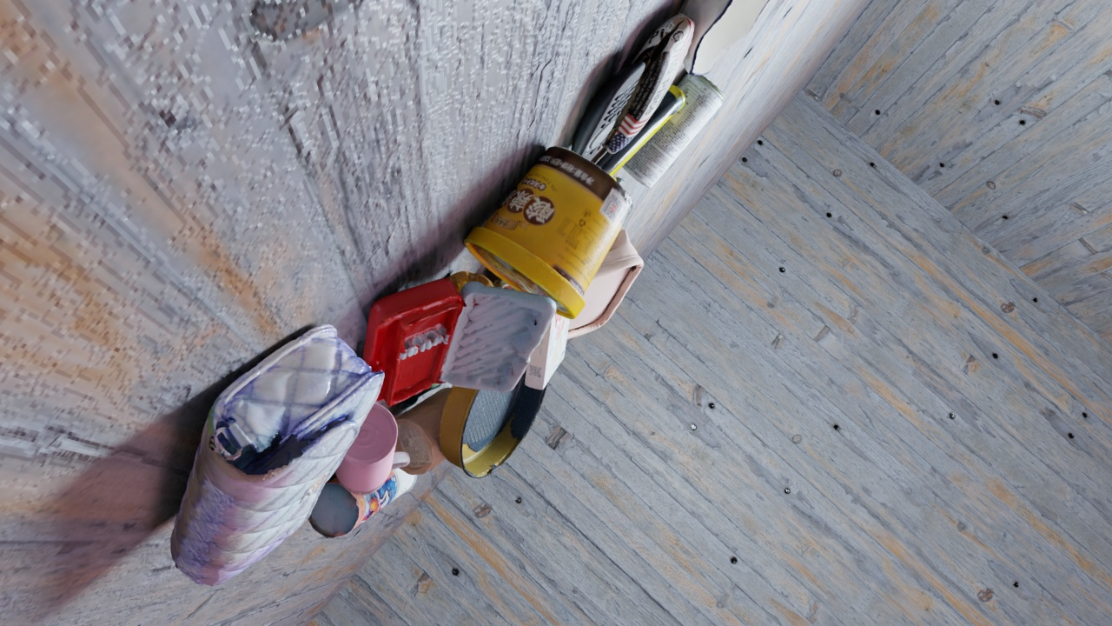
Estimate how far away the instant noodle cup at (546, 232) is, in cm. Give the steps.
Edges: (588, 160), (516, 289)
Physical span across the view ~ 13.0 cm
Span in the image = sqrt((588 - 516)**2 + (289 - 160)**2) = 148 px
Focal length ~ 800 px
Distance = focal length * physical span / span in the image = 800 * 13.0 / 148 = 70.3 cm
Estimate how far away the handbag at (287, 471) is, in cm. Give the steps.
Edges: (336, 329), (189, 578)
Physical span across the view ~ 20.4 cm
Span in the image = sqrt((336 - 189)**2 + (578 - 329)**2) = 289 px
Distance = focal length * physical span / span in the image = 800 * 20.4 / 289 = 56.5 cm
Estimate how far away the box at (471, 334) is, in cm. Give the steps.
Edges: (363, 347), (549, 324)
Physical span across the view ~ 16.8 cm
Span in the image = sqrt((549 - 363)**2 + (347 - 324)**2) = 187 px
Distance = focal length * physical span / span in the image = 800 * 16.8 / 187 = 71.9 cm
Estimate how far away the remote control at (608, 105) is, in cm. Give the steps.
Edges: (636, 61), (584, 157)
Physical span across the view ~ 9.9 cm
Span in the image = sqrt((636 - 584)**2 + (157 - 61)**2) = 109 px
Distance = focal length * physical span / span in the image = 800 * 9.9 / 109 = 72.7 cm
